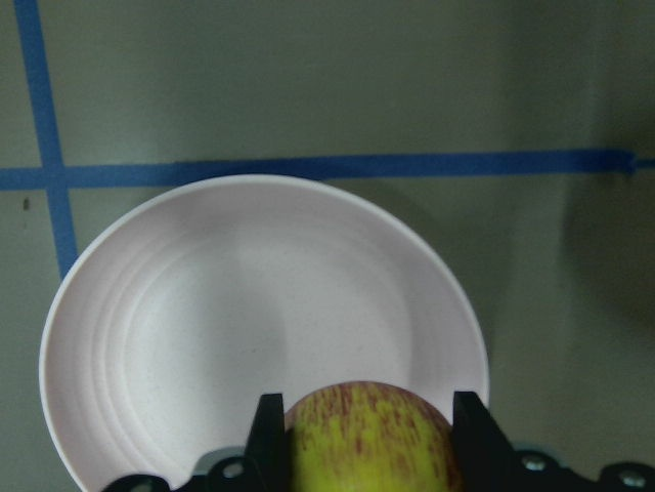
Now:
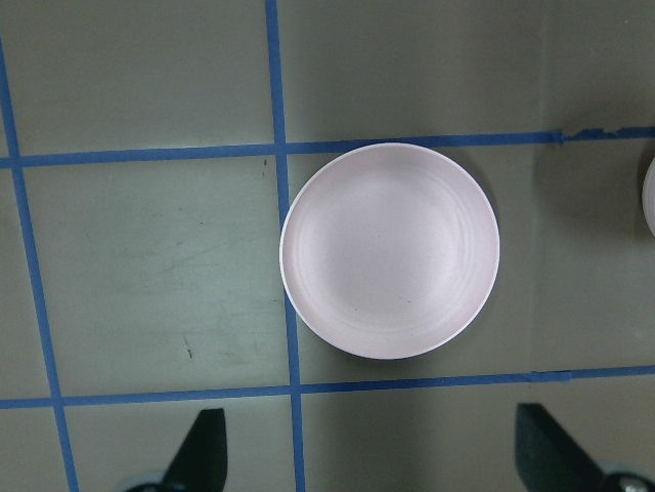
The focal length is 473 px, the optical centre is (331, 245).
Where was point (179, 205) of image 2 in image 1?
out of view
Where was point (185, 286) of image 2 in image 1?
out of view
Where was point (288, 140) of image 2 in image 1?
[68, 163]
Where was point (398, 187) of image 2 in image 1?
[292, 257]
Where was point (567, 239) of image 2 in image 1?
[630, 359]
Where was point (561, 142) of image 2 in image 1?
[629, 171]
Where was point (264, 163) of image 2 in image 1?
[24, 205]
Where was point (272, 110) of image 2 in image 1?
[30, 99]
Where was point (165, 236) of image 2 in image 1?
out of view
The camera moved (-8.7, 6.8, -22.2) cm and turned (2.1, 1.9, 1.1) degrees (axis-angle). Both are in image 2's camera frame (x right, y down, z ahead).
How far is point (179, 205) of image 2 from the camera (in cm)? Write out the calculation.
In image 1: out of view, so can't triangulate
Estimated depth ≈ 44.3 cm
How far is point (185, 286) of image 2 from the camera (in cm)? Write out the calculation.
In image 1: out of view, so can't triangulate
Estimated depth ≈ 45.9 cm
